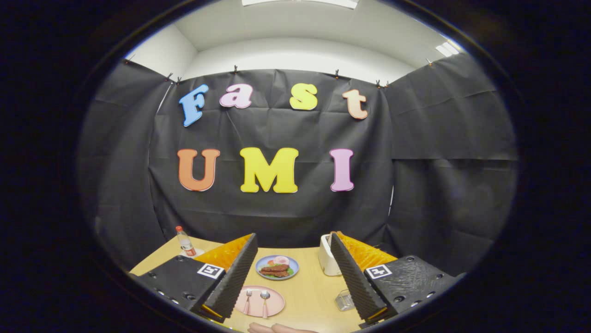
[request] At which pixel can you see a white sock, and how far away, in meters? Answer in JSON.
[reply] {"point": null, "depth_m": null}
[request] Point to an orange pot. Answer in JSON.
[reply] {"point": null}
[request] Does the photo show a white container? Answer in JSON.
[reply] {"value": true}
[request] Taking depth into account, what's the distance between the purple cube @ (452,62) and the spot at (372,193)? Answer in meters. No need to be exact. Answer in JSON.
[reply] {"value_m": null}
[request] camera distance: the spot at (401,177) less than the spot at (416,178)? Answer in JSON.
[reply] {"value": false}
